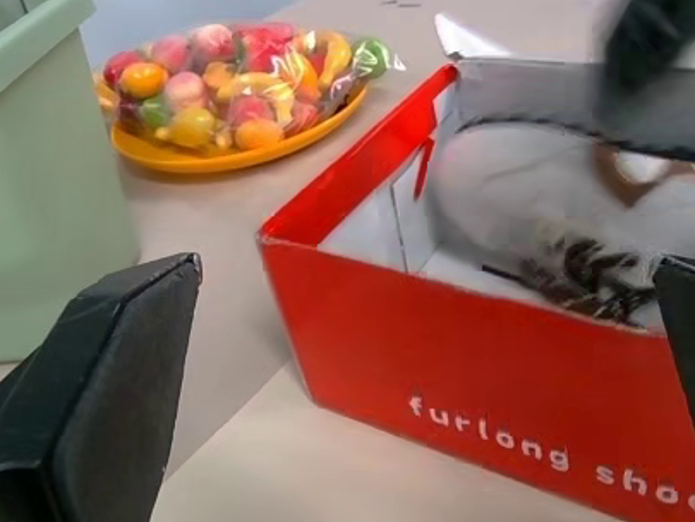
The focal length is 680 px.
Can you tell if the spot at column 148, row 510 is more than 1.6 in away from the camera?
yes

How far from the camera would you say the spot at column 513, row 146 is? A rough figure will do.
11 in

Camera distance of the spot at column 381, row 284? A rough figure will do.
8 in

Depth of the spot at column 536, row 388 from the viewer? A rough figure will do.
7 in

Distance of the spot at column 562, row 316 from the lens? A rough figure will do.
6 in

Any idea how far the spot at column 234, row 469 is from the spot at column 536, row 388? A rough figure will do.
5 in

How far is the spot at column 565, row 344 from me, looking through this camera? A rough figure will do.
7 in

